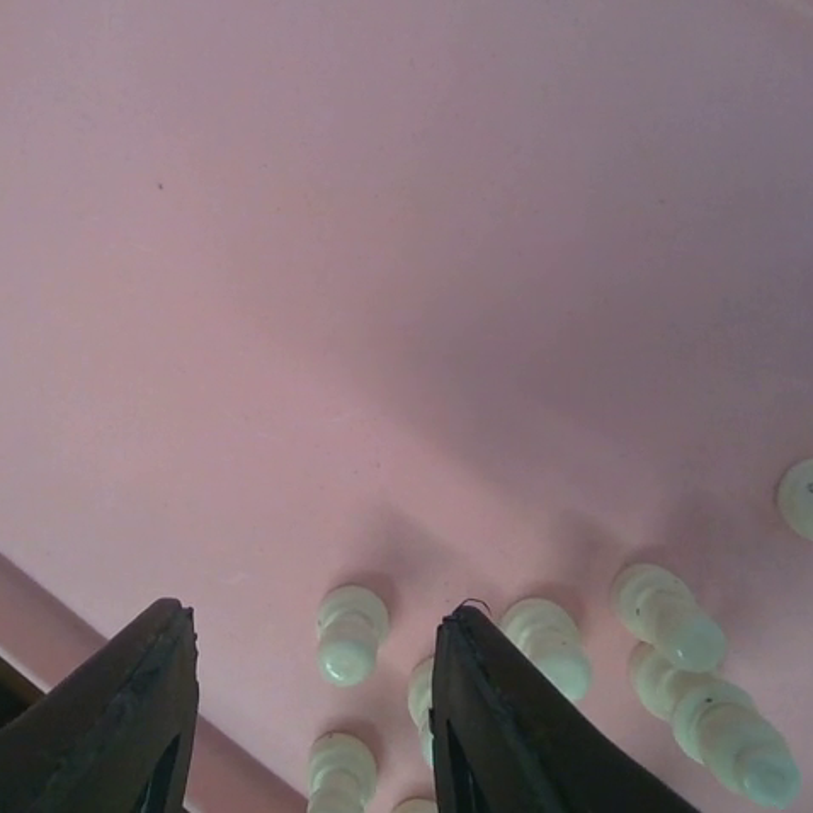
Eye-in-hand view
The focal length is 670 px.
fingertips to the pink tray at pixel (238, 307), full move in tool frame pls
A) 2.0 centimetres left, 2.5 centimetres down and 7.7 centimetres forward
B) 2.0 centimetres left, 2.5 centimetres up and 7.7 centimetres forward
B

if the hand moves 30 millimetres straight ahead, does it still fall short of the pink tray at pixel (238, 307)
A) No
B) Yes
B

